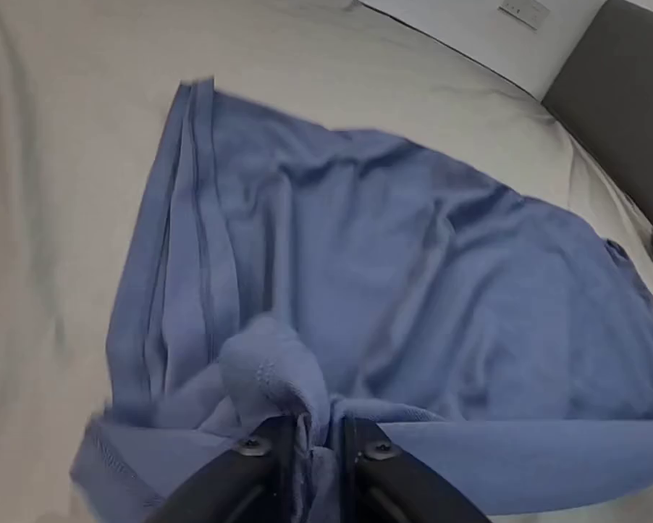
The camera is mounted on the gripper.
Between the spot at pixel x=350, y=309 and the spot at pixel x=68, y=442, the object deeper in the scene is the spot at pixel x=350, y=309.
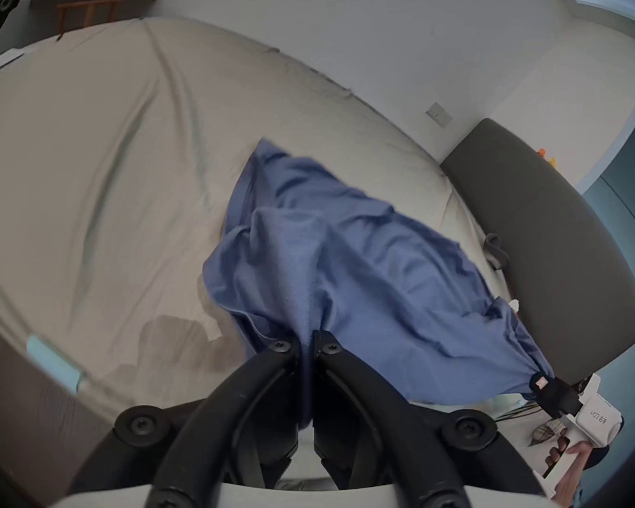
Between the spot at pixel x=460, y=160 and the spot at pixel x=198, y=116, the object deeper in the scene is the spot at pixel x=460, y=160.
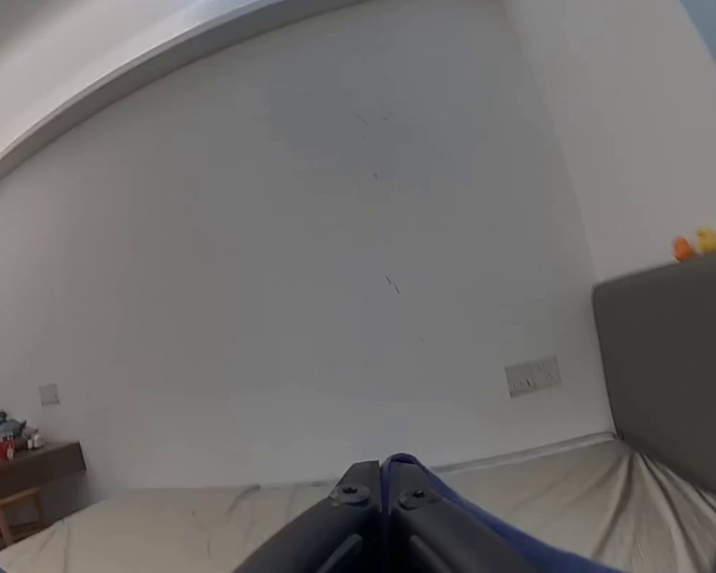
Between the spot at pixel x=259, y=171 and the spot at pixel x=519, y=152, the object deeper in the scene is the spot at pixel x=259, y=171.
